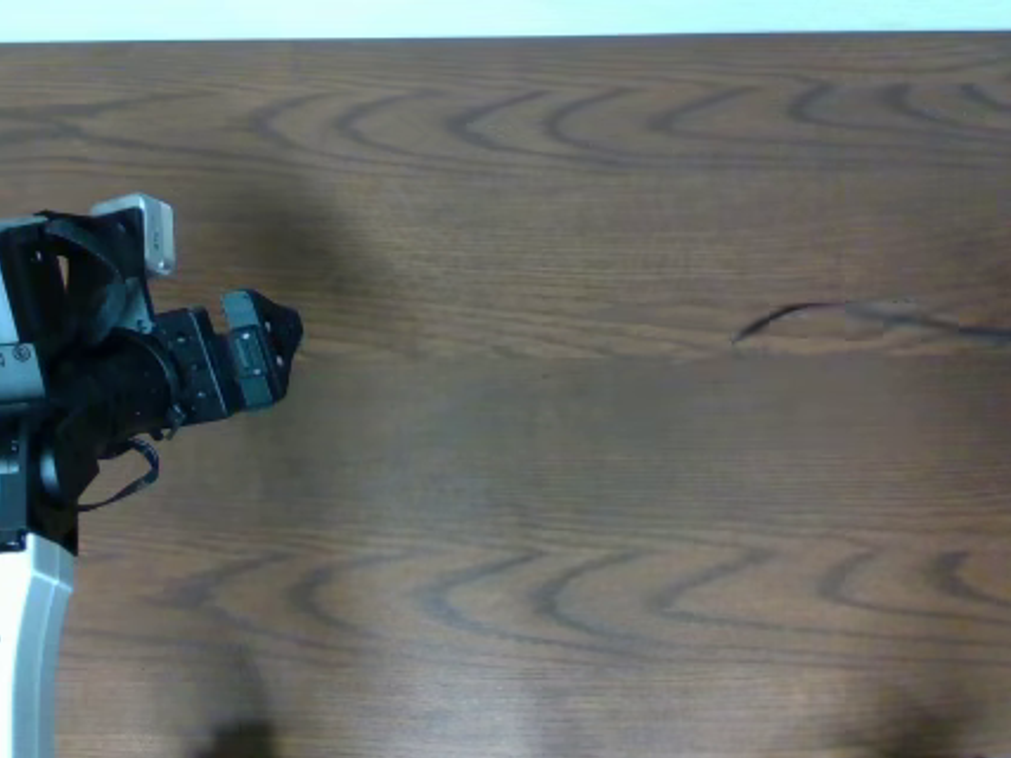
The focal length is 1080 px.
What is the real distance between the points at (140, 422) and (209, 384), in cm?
4.2
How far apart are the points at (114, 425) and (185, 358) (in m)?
0.058
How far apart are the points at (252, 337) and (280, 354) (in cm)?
4.8
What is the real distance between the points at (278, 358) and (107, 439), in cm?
12.1
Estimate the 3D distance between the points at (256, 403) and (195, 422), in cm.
3.6
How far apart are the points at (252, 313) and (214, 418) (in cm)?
6.2
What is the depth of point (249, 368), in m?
0.607
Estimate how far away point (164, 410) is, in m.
0.599
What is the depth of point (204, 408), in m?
0.603
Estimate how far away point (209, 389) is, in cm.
59.7
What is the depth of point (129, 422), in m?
0.570
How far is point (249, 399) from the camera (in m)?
0.614
